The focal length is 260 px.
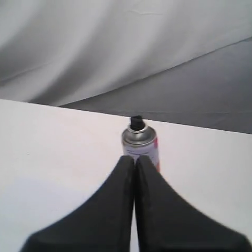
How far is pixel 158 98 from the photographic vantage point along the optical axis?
3.054 feet

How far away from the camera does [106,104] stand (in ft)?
3.326

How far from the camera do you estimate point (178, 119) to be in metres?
0.957

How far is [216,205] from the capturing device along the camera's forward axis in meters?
0.447

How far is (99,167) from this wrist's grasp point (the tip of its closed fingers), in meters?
0.437

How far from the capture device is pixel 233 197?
1.494 ft

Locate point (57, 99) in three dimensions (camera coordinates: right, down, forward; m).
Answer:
(-0.281, -0.110, 1.072)

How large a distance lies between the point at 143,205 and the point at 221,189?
43.3 centimetres

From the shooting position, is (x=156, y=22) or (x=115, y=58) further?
(x=115, y=58)

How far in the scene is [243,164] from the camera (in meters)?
0.518

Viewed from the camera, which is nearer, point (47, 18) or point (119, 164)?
point (119, 164)

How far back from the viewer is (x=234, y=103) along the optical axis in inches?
34.42

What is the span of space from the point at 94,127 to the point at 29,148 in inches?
6.51

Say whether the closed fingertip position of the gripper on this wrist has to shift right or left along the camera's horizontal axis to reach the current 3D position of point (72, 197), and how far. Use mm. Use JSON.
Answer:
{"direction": "left", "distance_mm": 104}

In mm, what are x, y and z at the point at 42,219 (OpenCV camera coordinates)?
(-143, 160, 457)

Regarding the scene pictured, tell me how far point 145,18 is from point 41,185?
54.8 cm

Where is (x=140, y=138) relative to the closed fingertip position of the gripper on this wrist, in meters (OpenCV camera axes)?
(0.018, -0.009, 0.275)

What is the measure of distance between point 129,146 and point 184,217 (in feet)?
1.084

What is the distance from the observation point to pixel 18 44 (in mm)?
958

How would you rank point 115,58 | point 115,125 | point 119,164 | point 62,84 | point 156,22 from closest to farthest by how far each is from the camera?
point 119,164 < point 115,125 < point 156,22 < point 115,58 < point 62,84

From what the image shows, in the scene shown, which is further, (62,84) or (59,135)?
(62,84)

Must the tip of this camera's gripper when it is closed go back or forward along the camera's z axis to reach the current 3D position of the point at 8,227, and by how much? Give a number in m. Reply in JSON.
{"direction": "forward", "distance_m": 0.330}

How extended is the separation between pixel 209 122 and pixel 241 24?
0.342m

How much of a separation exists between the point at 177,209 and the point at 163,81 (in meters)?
0.844

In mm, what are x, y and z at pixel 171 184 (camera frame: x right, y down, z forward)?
(85, 110, 495)

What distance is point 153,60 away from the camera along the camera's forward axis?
0.847m

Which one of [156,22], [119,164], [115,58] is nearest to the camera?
[119,164]
